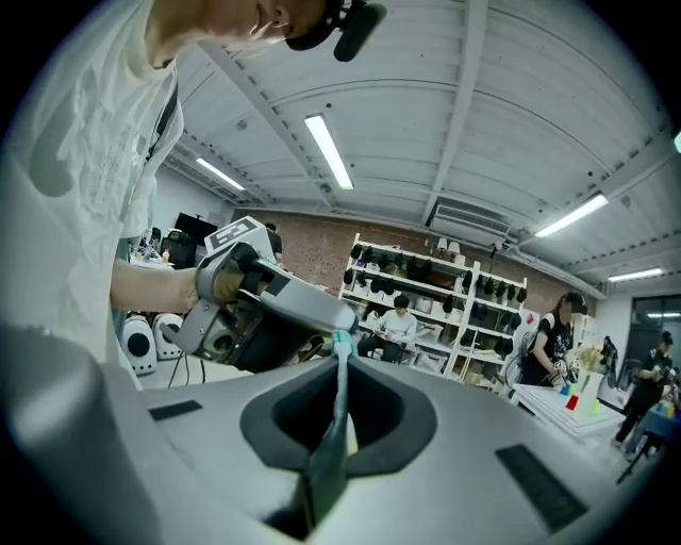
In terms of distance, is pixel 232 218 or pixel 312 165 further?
pixel 232 218

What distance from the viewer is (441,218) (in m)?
2.330

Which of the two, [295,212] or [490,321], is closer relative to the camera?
[490,321]

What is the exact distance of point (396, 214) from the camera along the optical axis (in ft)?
10.420

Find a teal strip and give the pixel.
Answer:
[338, 368]

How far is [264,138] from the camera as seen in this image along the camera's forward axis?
1859mm

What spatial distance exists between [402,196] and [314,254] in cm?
219.0

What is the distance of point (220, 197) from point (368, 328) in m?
5.324

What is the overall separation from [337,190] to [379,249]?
1.545 meters

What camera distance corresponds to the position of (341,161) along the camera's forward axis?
5.527 feet

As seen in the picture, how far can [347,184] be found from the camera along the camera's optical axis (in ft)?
6.996

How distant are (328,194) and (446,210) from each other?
228.5 centimetres

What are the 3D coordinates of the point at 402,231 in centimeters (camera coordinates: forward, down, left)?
(311.2, -93.9, -120.3)

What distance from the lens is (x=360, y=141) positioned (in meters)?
1.693

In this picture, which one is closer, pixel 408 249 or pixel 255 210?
pixel 408 249

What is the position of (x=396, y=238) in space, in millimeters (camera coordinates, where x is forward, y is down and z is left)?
(3127, -780, -1064)

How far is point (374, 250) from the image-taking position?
8.750ft

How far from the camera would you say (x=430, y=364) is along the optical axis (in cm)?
210.8
